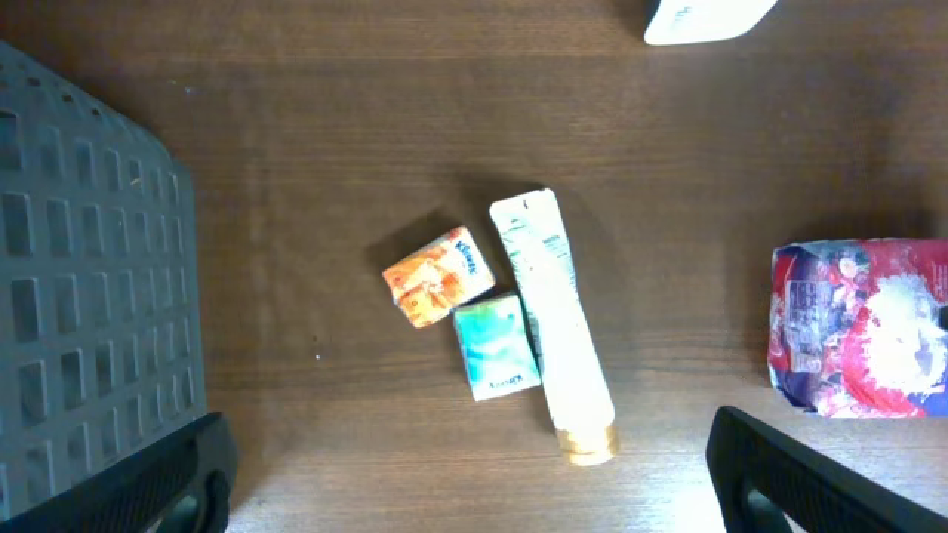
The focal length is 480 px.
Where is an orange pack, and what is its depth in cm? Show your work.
Location: (442, 274)
Endpoints: (396, 304), (480, 254)
Size in the image = sqrt((480 - 396)^2 + (304 - 254)^2) = 98 px
Real size: about 7.6 cm
Depth = focal length * real size / size in the image = 480 * 7.6 / 98 = 37.2 cm
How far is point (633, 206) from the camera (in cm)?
40.1
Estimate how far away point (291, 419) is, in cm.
39.5
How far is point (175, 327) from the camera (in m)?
0.347
